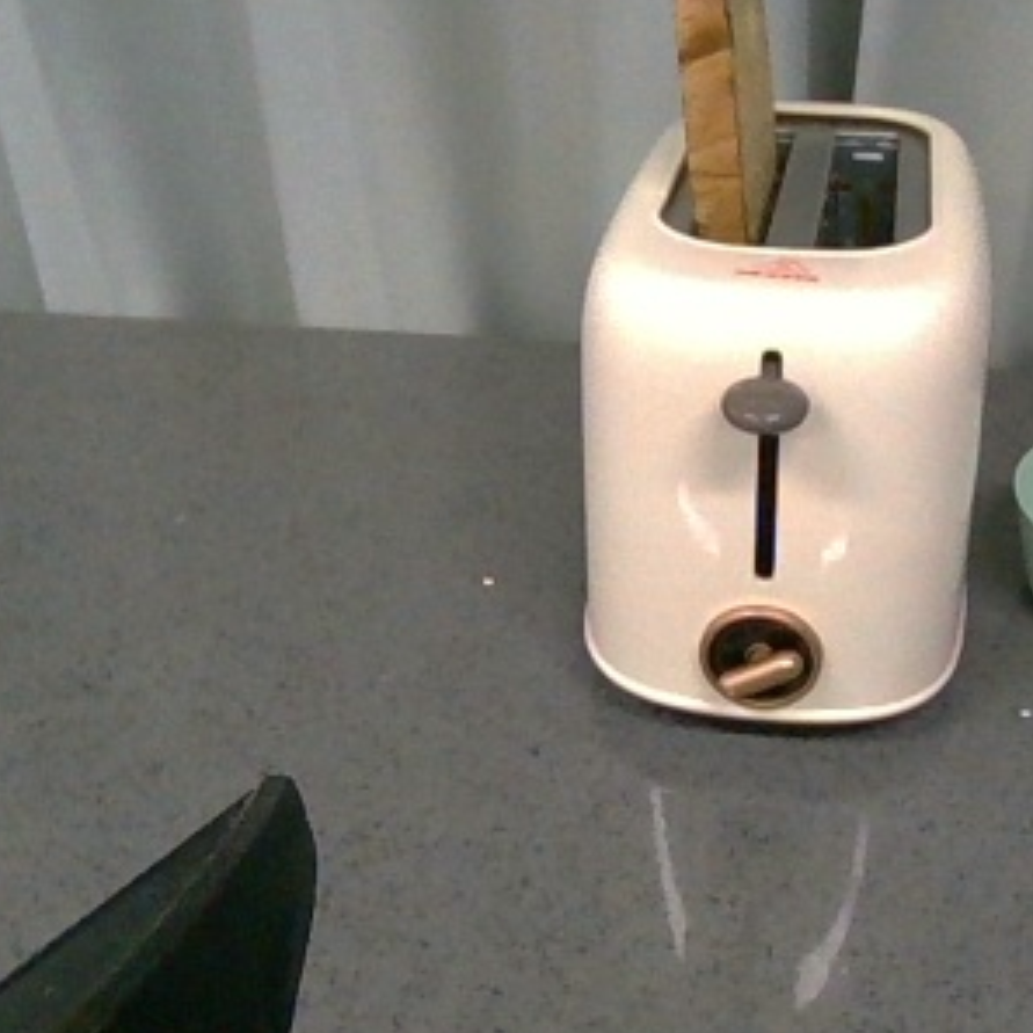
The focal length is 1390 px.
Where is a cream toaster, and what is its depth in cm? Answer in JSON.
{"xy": [787, 384], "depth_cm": 38.6}
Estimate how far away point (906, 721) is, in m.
0.488
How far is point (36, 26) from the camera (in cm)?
67.7
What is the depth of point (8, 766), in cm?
46.1
